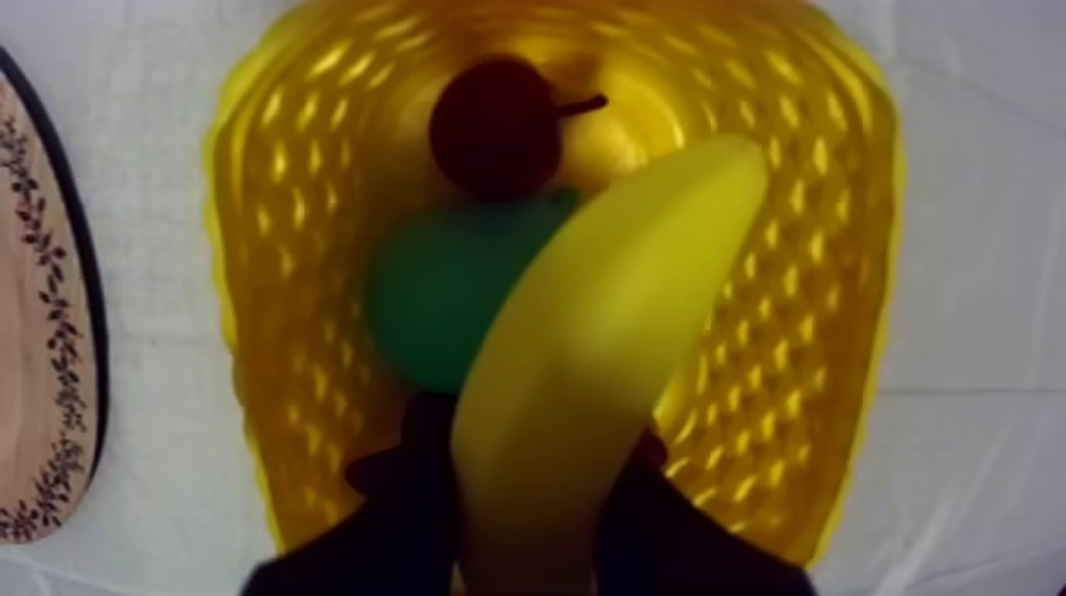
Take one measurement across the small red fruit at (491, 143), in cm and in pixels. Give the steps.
Real span ≈ 4.5 cm
Edge pixels: (459, 188), (540, 75)
Span in pixels = √((540 − 459)² + (188 − 75)²) = 139 px
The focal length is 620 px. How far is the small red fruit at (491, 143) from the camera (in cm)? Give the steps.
Distance = focal length × real span / span in pixels = 620 × 4.5 / 139 = 20.1 cm
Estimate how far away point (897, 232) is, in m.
0.152
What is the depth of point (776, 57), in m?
0.165
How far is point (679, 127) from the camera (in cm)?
22.9
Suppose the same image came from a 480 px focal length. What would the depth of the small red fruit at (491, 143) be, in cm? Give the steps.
Distance = focal length × real span / span in pixels = 480 × 4.5 / 139 = 15.5 cm
